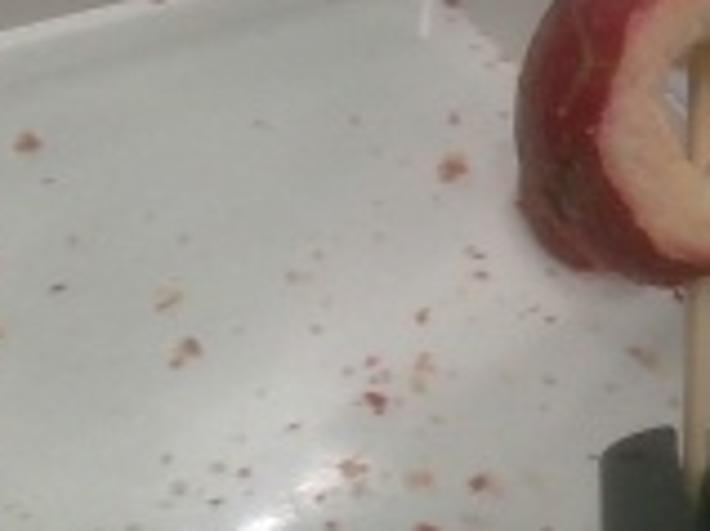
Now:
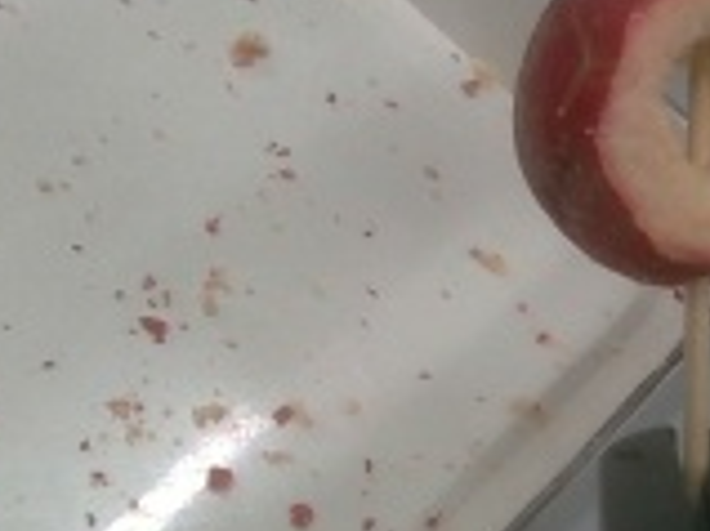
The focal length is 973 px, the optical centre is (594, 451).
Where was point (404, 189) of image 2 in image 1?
[576, 292]
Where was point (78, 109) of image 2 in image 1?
[317, 212]
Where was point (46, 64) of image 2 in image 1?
[293, 173]
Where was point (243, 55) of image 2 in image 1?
[446, 171]
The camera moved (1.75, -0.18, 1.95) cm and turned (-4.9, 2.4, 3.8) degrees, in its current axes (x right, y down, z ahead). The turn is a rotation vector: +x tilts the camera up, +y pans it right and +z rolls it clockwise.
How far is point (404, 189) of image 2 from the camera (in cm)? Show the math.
Match in image 1: (576, 292)
Lens distortion: small
Corrected for the turn = (576, 292) rotated by (4.9, -2.4, -3.8) degrees = (521, 208)
Parallax in x = 521 - 404 = 117 px
Pixels from centre = 521 - 594 = -73 px
Depth = (focal length · move right - pixels from centre · move ahead) / parallax = (973 · 1.75 - (-73) · 1.95) / 117 = (1702.75 - (-142.35)) / 117 = 1845.1 / 117 = 15.8 cm
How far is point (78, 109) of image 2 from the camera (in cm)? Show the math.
Match in image 1: (317, 212)
Lens distortion: small
Corrected for the turn = (317, 212) rotated by (4.9, -2.4, -3.8) degrees = (246, 139)
Parallax in x = 246 - 78 = 168 px
Pixels from centre = 246 - 594 = -348 px
Depth = (focal length · move right - pixels from centre · move ahead) / parallax = (973 · 1.75 - (-348) · 1.95) / 168 = (1702.75 - (-678.6)) / 168 = 2381.35 / 168 = 14.2 cm
